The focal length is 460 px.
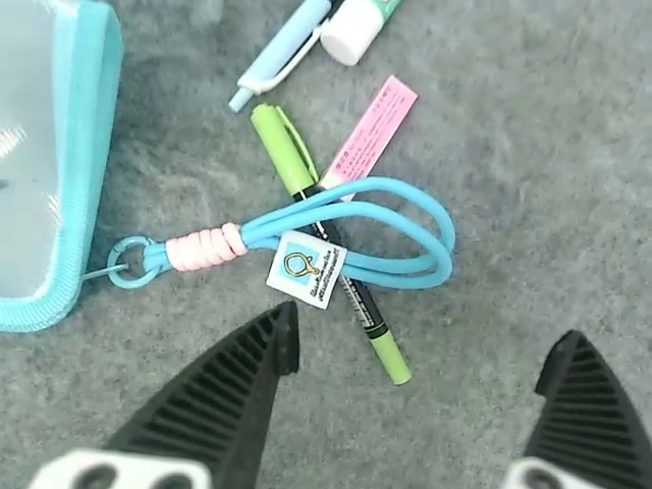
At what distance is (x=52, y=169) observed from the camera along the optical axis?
18.7cm

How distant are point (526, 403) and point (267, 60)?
0.664 feet

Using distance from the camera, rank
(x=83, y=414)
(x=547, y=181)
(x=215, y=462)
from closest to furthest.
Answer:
(x=215, y=462)
(x=83, y=414)
(x=547, y=181)

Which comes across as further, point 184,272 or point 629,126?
point 629,126

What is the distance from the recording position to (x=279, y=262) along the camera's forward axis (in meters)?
0.20

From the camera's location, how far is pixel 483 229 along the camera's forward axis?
22.2cm

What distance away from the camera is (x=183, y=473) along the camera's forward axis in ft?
0.24

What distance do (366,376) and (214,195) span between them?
0.350ft

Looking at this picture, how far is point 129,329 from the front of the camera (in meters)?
0.19

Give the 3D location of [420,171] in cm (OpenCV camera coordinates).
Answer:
(3.9, -3.5, 21.6)

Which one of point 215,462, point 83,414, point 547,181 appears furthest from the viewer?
point 547,181

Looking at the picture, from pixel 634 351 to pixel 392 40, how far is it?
19.9cm

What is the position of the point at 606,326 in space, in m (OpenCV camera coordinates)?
(0.138, 0.041, 0.236)

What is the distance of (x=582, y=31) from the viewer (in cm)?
23.0

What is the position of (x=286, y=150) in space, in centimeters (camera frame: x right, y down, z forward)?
(-2.1, -4.1, 19.7)

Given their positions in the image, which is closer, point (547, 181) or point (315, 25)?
point (315, 25)

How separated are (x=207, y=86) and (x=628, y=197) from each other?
0.21 metres

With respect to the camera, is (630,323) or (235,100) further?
(630,323)

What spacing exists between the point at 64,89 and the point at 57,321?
92 millimetres

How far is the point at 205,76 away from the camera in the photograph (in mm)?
198

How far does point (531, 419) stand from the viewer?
0.23 m

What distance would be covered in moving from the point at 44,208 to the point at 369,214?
0.13 m

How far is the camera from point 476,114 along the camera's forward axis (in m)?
0.22
